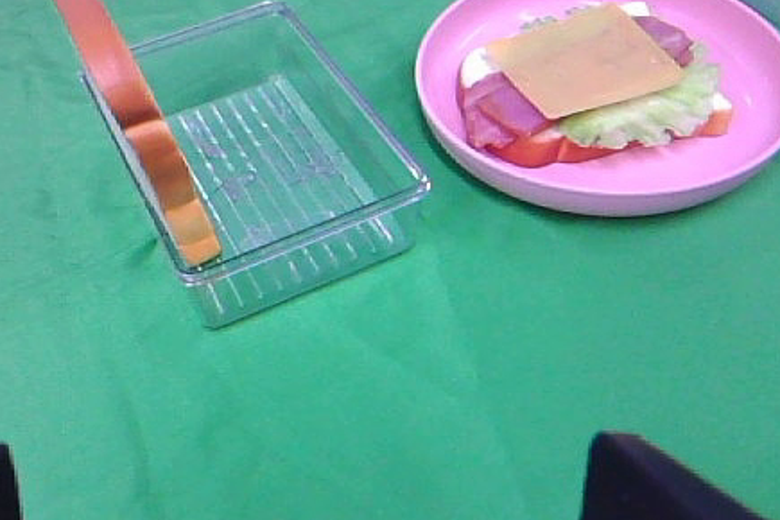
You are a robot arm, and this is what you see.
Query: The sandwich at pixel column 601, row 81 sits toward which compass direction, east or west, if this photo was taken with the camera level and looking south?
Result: west
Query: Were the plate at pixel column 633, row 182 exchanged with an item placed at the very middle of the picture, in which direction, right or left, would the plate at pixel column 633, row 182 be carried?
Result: left
